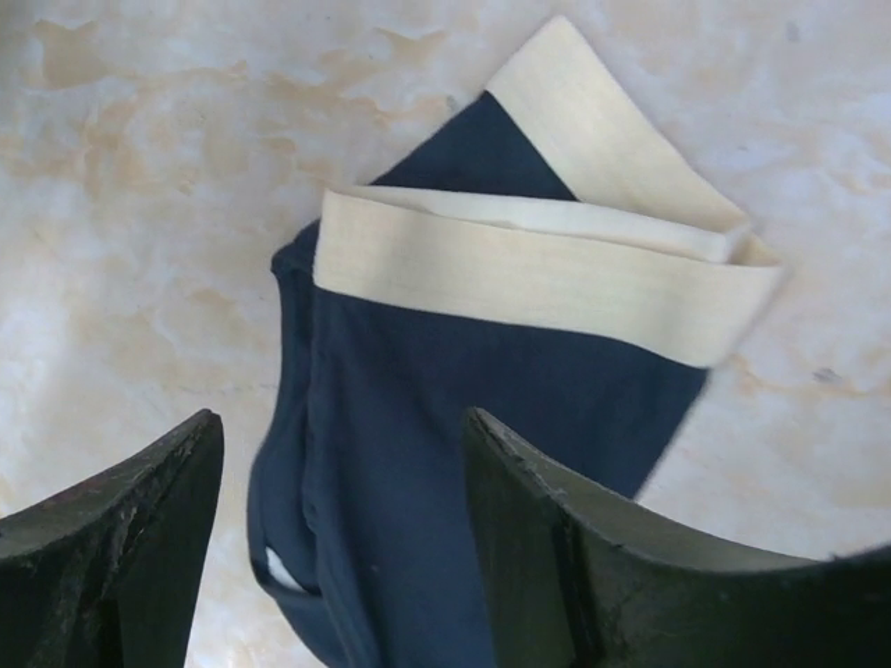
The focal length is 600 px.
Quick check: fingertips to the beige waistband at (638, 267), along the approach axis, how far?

6.8 cm.

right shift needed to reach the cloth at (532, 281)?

Yes.

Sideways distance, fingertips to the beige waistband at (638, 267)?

Right 9.9 cm.

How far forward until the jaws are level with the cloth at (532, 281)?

7.8 cm.

